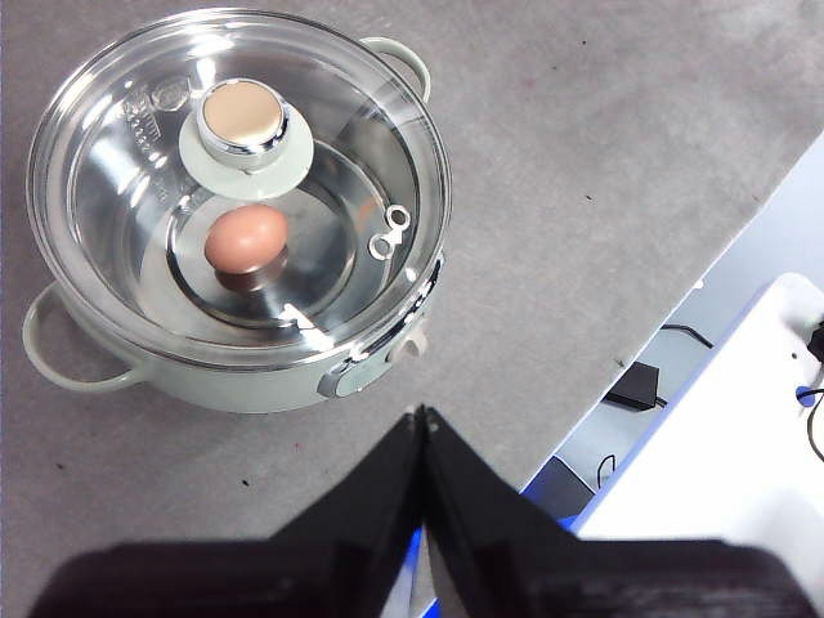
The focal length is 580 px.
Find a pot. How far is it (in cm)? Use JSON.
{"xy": [215, 116], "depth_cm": 29.7}
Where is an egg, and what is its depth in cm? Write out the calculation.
Position in the image: (247, 237)
Opposite edges: (206, 258), (286, 218)
Size in pixels = √((286 - 206)² + (258 - 218)²) = 89 px
Physical size ≈ 6.0 cm
Depth = focal length × physical size / size in pixels = 580 × 6.0 / 89 = 39.1 cm
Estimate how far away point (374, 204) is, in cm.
45.2
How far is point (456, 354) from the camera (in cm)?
48.7
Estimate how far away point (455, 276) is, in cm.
51.0
